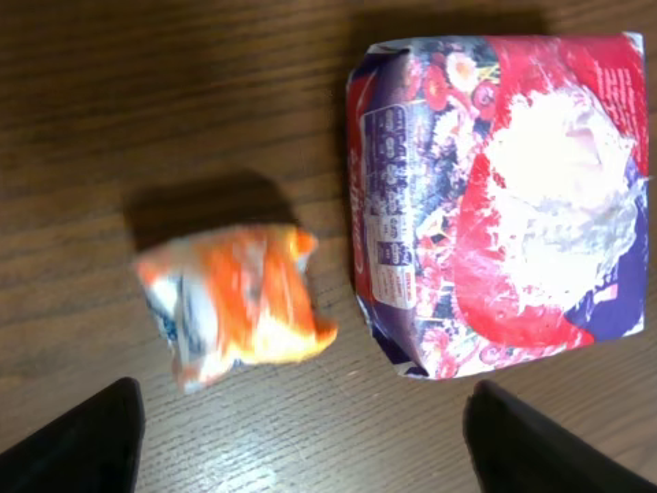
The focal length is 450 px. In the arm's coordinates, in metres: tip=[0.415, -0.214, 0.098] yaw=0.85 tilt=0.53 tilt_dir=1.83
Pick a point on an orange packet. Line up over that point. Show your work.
Orange packet: at (221, 275)
Spot straight below the gripper: (239, 335)
Gap right in the picture ≈ -0.006 m
Gap up in the picture ≈ 0.022 m
Picture right, in the arm's axes = (cos(yaw), sin(yaw)) = (cos(0.85), sin(0.85)) = (0.660, 0.751)
Picture up, in the arm's axes = (-sin(yaw), cos(yaw)) = (-0.751, 0.660)
Move = gap right × picture right + gap up × picture up = -0.006 × (0.660, 0.751) + 0.022 × (-0.751, 0.660) = (-0.020, 0.010) m
Goal = tip + move = (0.415, -0.214) + (-0.020, 0.010) = (0.395, -0.204) m
Distance to move = √((-0.020)² + 0.010²) = 0.022 m
Already lined up (within 0.02 m)? 0.022 ≥ 0.02, so no
